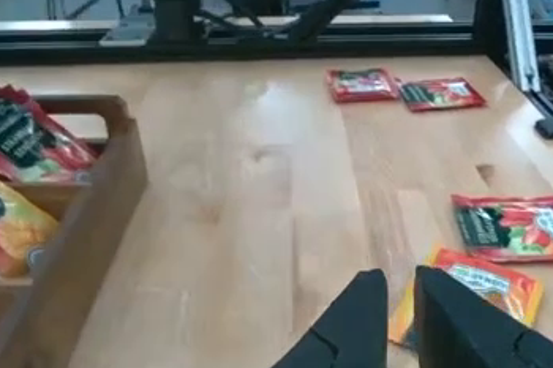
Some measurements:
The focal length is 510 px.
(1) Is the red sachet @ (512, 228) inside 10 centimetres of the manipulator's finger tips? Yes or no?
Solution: No
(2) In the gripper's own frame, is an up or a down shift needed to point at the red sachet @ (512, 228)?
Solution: Down
